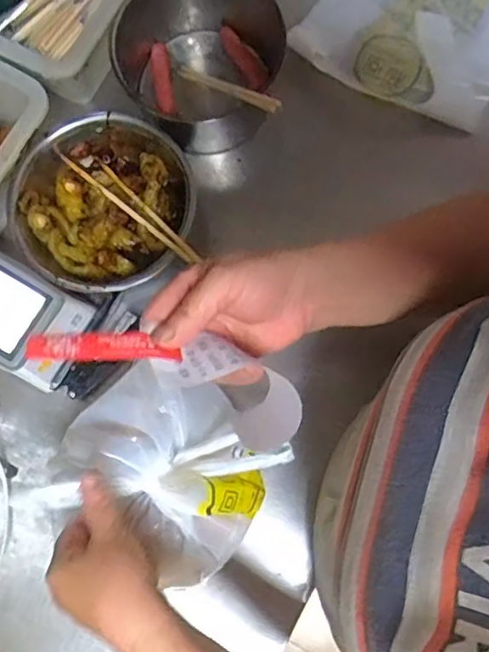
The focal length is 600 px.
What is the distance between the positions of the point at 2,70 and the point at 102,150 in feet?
0.398

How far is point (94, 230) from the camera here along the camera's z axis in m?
0.622

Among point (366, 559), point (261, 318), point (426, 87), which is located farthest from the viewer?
point (426, 87)

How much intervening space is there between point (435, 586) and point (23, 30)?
705 millimetres

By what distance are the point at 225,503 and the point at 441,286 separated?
24.1cm

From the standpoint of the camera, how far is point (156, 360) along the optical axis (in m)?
0.349

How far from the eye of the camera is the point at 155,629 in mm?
378

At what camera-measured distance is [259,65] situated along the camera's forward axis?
2.334 feet

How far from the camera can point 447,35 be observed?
70.6 cm

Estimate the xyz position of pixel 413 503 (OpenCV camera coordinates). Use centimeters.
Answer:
(9.4, 9.8, 33.1)

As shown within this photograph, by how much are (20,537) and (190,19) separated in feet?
1.961

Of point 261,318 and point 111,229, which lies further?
point 111,229

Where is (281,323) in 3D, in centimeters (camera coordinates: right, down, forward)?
(2.4, -0.1, 39.5)

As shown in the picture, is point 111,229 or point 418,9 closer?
point 111,229

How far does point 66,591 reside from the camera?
400mm

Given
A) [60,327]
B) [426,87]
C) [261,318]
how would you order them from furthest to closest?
[426,87] > [60,327] > [261,318]

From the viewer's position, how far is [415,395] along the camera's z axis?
36.4cm

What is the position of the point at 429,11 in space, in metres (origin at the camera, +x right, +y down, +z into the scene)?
(0.219, -0.371, 0.705)

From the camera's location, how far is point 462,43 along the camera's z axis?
27.54 inches

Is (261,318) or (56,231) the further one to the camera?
(56,231)

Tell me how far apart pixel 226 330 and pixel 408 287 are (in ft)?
0.433

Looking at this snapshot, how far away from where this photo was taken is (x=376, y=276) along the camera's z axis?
0.406 meters

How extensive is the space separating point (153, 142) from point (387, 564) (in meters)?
0.477
